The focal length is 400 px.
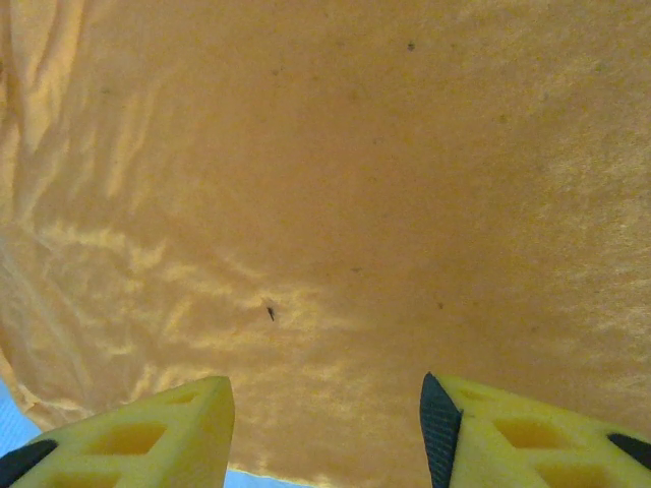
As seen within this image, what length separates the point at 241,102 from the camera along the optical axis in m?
0.184

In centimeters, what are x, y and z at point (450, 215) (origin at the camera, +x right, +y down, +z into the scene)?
(4.7, -1.1, 14.6)

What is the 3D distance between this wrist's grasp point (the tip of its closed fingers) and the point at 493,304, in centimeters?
8.2

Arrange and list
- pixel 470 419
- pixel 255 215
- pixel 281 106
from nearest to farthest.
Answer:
pixel 470 419
pixel 281 106
pixel 255 215

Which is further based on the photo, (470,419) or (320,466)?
(320,466)

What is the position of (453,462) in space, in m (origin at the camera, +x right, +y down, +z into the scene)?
(0.024, 0.040, 0.072)

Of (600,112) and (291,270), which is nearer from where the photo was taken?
(600,112)

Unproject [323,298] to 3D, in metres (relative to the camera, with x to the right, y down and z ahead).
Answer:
(0.001, 0.024, 0.184)

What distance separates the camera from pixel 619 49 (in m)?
0.111

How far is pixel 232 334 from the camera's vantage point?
223 mm

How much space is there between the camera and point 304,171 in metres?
0.174

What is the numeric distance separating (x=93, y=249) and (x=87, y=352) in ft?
0.314

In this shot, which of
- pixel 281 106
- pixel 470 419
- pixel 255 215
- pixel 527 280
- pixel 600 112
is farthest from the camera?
pixel 255 215

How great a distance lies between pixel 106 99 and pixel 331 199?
0.162 meters

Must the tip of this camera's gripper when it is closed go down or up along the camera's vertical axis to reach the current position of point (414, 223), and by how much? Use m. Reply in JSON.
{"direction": "up", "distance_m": 0.044}

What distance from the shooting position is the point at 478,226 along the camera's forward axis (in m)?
0.142

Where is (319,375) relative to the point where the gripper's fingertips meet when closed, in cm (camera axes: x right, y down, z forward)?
(-0.2, 2.9, 10.3)

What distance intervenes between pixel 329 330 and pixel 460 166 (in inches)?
3.69

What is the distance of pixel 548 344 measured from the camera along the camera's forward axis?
138mm

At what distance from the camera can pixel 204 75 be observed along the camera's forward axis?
0.192 meters

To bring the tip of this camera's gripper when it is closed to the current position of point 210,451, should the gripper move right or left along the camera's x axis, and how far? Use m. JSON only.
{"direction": "left", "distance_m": 0.023}

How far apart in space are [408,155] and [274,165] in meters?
0.063

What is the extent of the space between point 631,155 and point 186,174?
190 mm

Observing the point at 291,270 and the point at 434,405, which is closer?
the point at 434,405

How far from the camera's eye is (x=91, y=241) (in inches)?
11.04

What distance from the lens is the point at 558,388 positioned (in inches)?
5.49

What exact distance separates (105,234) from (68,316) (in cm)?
10.5
